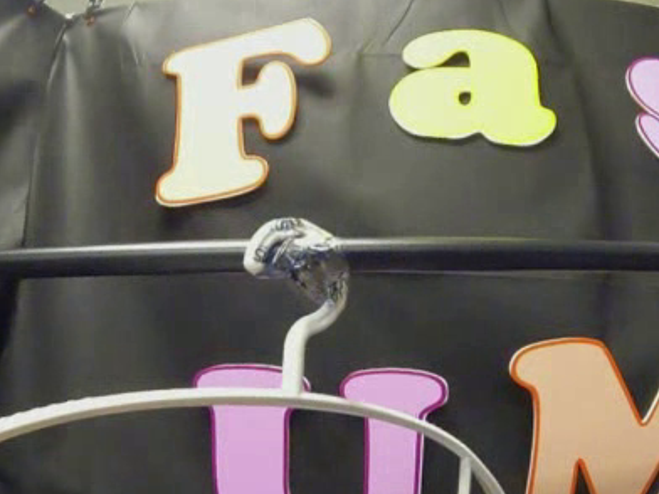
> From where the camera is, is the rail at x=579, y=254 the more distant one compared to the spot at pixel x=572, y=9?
No
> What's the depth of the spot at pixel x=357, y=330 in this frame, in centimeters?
62 centimeters
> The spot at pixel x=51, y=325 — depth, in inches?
27 inches
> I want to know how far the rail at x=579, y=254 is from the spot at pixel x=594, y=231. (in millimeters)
446 millimeters
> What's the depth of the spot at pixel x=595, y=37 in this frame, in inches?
30 inches
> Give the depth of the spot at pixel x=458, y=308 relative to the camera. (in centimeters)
61 centimeters
